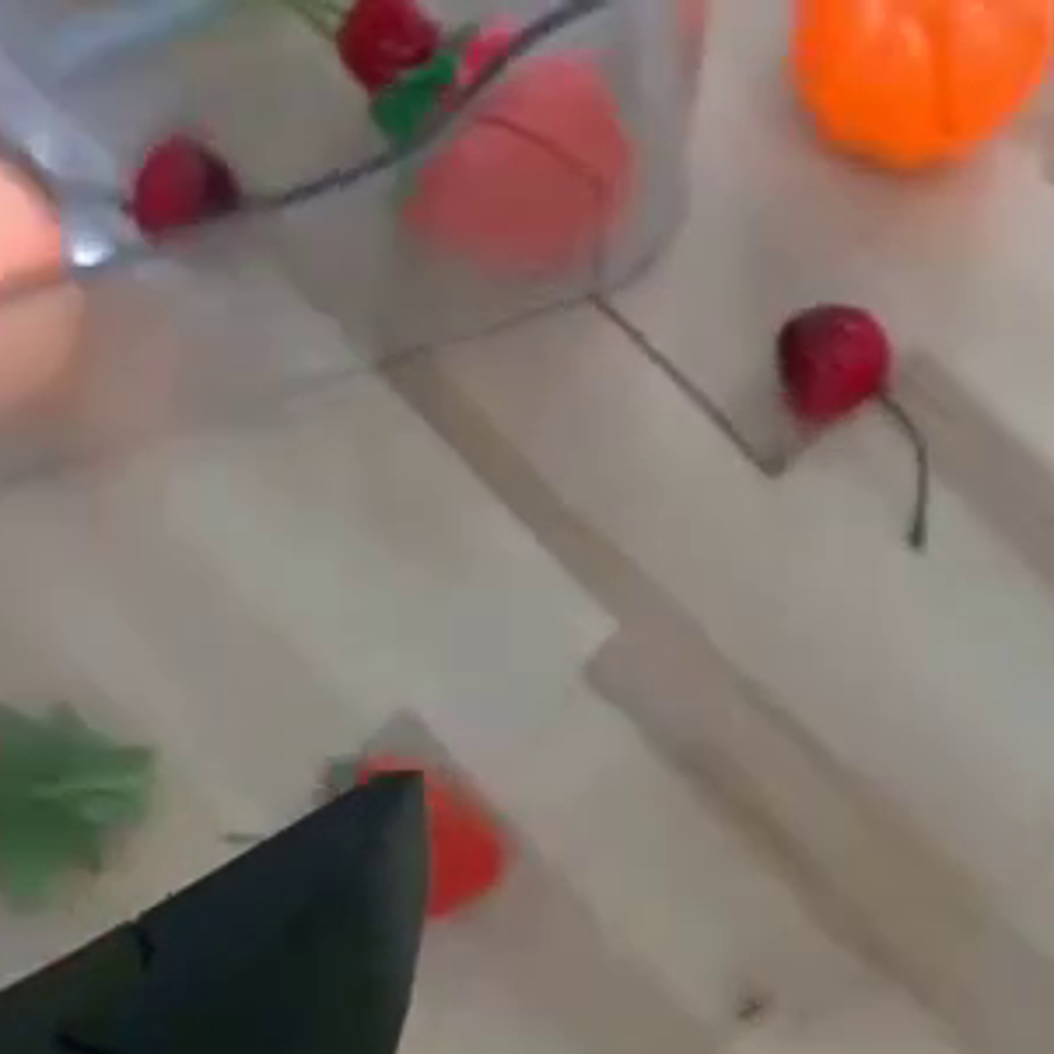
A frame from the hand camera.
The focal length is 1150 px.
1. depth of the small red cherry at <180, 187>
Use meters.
0.234 meters.
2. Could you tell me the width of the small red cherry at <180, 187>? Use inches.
0.8 inches.
